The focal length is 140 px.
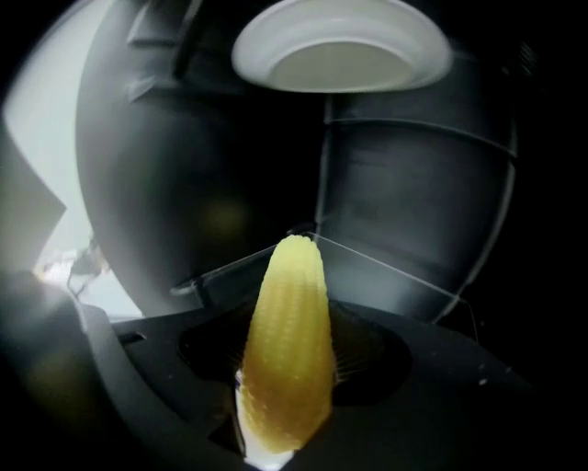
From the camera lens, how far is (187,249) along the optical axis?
0.131 m

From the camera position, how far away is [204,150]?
10.9 centimetres

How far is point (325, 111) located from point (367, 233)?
8.93 inches

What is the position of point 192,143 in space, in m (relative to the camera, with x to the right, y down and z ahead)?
(-0.094, -0.082, 0.099)

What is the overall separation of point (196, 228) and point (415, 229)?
11.59 inches

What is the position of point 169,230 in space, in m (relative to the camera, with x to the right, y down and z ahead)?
(-0.124, -0.002, 0.111)

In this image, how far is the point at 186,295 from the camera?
13.8cm

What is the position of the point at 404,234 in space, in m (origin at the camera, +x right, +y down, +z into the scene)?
(0.174, 0.003, 0.186)

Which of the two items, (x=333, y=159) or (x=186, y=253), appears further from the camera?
(x=333, y=159)

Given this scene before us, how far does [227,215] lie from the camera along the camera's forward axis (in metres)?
0.156

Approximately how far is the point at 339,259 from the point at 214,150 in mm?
261

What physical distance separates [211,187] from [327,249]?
22.8 cm

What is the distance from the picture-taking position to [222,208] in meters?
0.148

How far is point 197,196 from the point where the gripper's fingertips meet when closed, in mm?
128

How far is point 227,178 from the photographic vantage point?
0.139 metres

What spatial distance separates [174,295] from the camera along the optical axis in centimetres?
12.9

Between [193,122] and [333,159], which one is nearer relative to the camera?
[193,122]

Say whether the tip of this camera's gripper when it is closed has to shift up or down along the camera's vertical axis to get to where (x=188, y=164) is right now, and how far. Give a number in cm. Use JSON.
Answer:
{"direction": "up", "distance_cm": 11.7}

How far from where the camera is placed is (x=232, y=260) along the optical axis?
0.183 metres

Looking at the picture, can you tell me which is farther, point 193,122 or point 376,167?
point 376,167

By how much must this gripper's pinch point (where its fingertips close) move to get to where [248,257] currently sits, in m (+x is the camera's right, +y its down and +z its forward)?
(-0.062, -0.016, 0.095)

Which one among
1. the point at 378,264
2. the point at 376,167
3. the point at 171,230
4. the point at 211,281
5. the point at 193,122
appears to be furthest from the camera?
the point at 378,264

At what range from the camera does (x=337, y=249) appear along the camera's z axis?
0.867 feet

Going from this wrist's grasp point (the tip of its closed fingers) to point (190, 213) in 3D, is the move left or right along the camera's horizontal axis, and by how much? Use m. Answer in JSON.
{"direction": "left", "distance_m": 0.099}

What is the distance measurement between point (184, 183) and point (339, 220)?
0.788 feet

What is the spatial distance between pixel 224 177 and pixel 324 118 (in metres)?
0.202

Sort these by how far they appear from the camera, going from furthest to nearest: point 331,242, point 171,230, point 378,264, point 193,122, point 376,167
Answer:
point 331,242
point 378,264
point 376,167
point 171,230
point 193,122
